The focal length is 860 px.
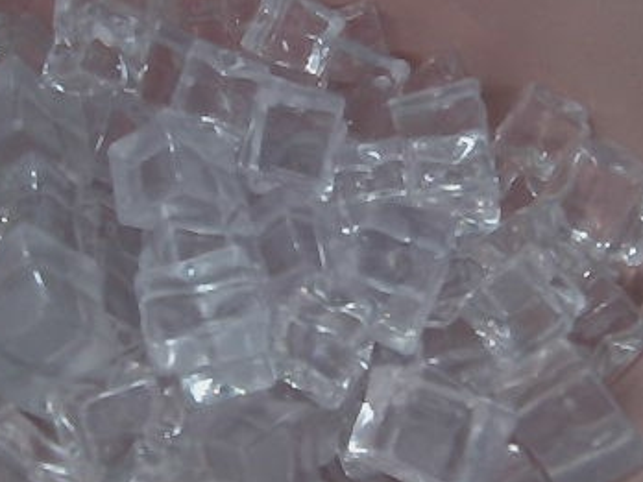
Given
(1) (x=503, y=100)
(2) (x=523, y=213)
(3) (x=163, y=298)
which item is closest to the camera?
(3) (x=163, y=298)

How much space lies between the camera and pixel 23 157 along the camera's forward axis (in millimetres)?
173

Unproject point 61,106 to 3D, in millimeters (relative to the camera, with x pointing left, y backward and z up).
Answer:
(57, -189, 30)

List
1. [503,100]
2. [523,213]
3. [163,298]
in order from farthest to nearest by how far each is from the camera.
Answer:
[503,100], [523,213], [163,298]

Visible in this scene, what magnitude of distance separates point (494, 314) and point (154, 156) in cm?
8.2

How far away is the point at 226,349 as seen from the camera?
16.7 cm

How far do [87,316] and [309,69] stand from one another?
92 mm

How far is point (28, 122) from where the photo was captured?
0.18 m

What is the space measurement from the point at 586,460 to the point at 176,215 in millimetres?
98

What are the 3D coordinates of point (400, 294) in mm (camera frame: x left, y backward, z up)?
(-17, -185, -12)

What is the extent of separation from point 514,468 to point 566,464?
11 mm

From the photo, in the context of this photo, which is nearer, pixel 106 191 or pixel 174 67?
pixel 106 191

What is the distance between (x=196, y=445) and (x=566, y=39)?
0.14 m

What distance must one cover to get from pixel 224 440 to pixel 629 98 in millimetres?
128

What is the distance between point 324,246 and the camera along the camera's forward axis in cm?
18.9

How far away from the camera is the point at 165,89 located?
0.21 m

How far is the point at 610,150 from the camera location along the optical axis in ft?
0.68

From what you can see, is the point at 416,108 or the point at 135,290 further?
the point at 416,108

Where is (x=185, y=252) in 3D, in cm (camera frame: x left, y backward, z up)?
(2.8, -17.8, -0.2)

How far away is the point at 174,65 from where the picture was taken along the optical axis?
20.7cm

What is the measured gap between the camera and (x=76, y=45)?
0.660 feet

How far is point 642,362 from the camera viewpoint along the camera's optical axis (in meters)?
0.19

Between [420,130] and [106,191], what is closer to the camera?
[106,191]
